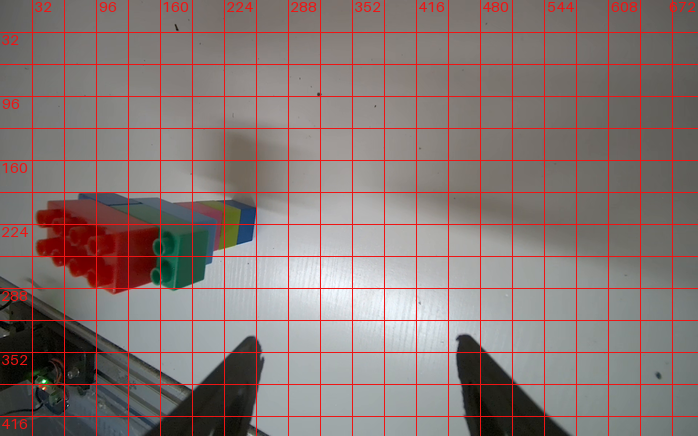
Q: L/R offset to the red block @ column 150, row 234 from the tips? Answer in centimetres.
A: It comes to 11.6 cm to the left.
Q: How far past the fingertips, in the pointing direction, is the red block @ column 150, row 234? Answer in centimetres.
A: 5.5 cm more.
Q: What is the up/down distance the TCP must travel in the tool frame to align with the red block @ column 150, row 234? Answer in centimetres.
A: Should be 1.7 cm up.
